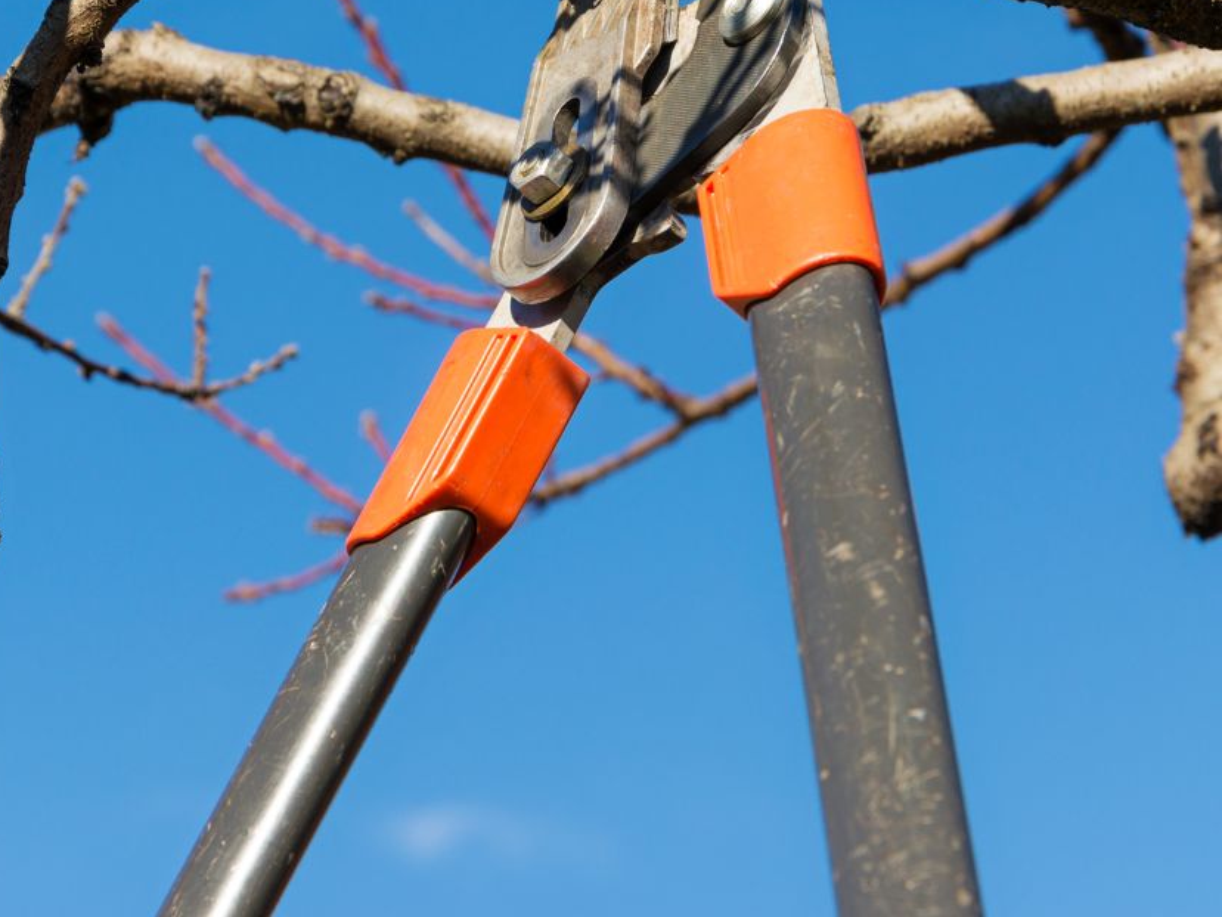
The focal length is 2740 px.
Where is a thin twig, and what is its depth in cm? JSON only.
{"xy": [895, 297], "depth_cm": 101.7}
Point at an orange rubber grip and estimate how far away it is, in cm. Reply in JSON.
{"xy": [478, 437], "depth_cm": 57.9}
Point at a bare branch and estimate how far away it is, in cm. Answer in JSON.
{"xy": [12, 321], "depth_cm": 84.1}
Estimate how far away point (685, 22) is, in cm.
63.1
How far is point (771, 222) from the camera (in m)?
0.570
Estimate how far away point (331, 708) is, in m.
0.550
